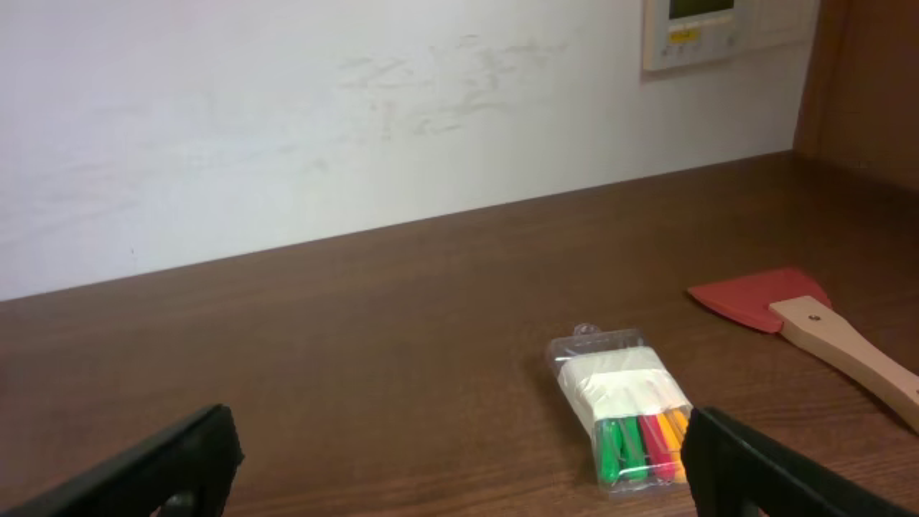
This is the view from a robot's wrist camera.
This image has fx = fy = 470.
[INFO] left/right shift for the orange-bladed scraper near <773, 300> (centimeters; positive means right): 25.0
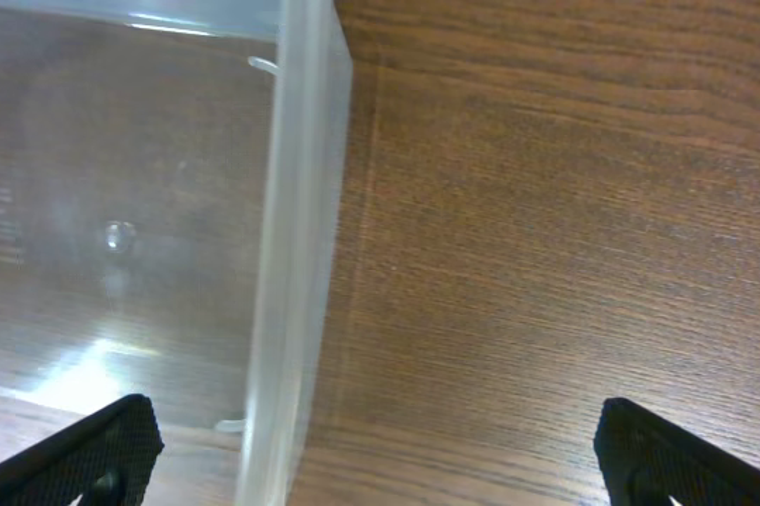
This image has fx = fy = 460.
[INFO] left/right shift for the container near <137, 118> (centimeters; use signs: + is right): -9.3
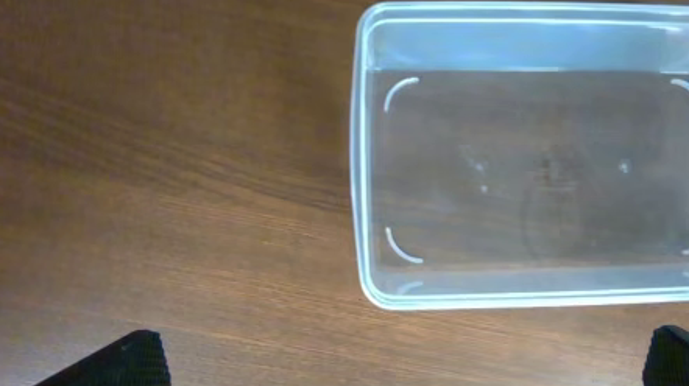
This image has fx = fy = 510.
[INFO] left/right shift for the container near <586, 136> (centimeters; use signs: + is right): 14.5
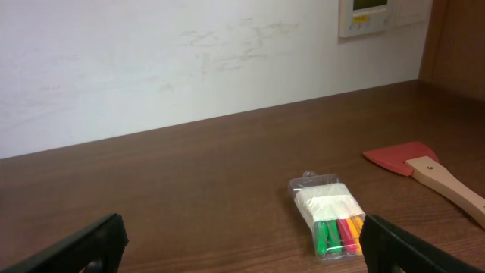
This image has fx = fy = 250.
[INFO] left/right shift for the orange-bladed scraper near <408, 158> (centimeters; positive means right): 25.0
